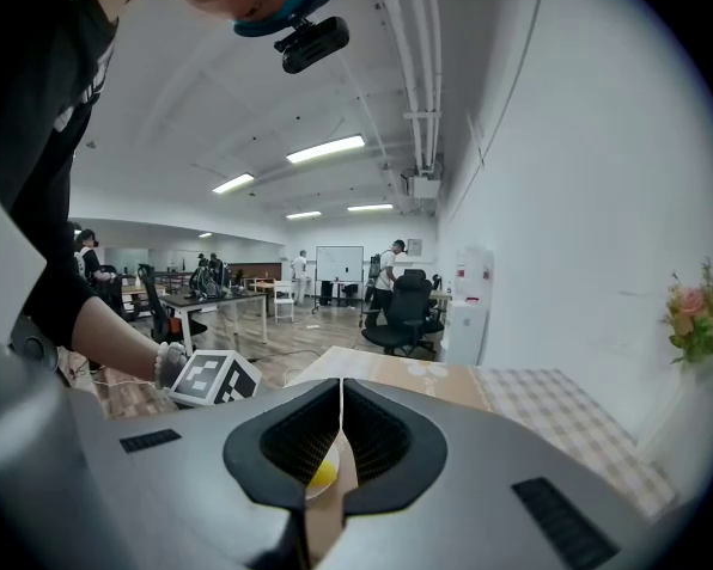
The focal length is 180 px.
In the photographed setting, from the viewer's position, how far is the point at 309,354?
7.241ft

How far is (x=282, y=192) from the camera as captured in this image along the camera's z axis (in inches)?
173.00

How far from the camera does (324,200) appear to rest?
15.889ft

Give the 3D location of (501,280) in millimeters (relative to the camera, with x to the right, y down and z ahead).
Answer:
(1011, -37, 1074)

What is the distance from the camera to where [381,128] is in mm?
2438

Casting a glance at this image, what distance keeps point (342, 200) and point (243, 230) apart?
2.888 m

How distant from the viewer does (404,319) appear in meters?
1.935

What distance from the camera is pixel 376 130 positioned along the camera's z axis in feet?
6.461

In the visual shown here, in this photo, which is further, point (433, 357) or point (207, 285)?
point (433, 357)

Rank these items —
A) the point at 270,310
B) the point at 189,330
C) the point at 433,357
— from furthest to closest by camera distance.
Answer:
the point at 270,310, the point at 433,357, the point at 189,330

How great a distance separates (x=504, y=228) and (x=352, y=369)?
4.372ft

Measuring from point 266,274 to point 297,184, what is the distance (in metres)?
2.514

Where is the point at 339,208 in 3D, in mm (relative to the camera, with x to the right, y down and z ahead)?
(-478, -2173, 4876)

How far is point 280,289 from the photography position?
3.764 meters

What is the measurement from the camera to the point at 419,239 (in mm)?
4946

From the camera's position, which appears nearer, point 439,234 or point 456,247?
point 456,247

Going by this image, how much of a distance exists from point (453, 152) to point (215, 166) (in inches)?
188.16

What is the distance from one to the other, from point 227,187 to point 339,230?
306.3 centimetres

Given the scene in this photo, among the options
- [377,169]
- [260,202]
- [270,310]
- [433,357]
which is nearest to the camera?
[433,357]

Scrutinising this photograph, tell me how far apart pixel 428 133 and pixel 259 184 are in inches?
156.20

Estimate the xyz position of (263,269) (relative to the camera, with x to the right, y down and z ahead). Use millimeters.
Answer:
(-2559, -439, 4626)

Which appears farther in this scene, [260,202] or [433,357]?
[260,202]

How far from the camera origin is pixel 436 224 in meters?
4.770
